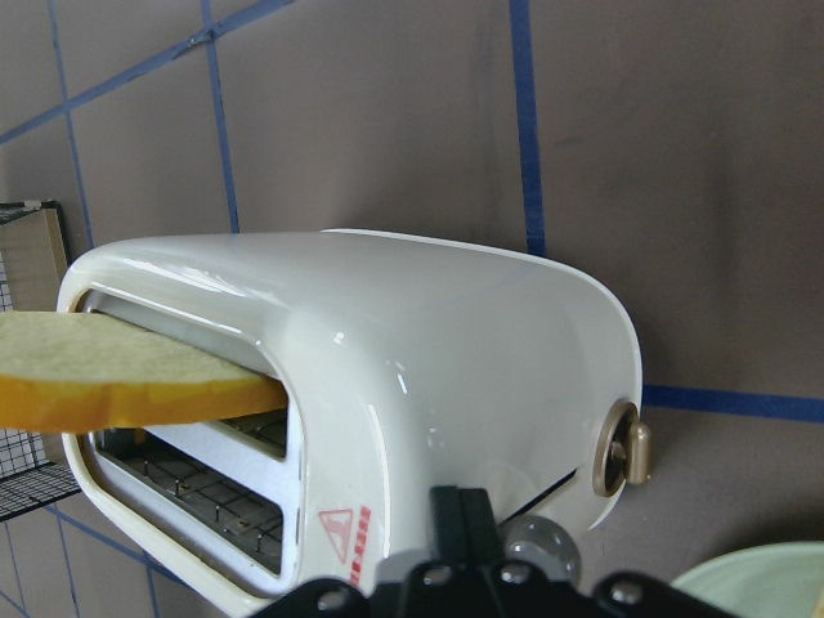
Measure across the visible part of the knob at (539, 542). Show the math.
Real size ~ 2.2 cm
Edges: (506, 524), (581, 566)
Size in the image = sqrt((581 - 506)**2 + (566 - 524)**2) = 86 px
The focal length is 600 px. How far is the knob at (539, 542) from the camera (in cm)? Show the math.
Distance = focal length * real size / size in the image = 600 * 2.2 / 86 = 15.3 cm
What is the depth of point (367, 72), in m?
0.343
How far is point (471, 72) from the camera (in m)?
0.302
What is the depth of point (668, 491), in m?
0.277
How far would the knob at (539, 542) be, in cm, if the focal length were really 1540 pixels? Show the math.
Distance = focal length * real size / size in the image = 1540 * 2.2 / 86 = 39.4 cm
